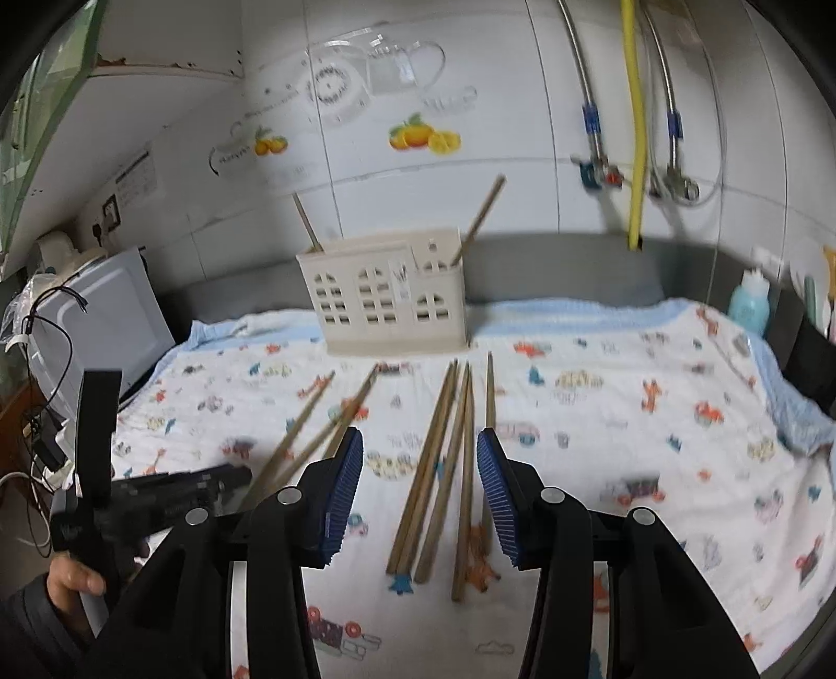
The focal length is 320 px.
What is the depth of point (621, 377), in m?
0.300
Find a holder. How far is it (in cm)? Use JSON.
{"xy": [386, 298], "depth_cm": 36.4}
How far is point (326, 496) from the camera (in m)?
0.079
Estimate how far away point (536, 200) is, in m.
0.402
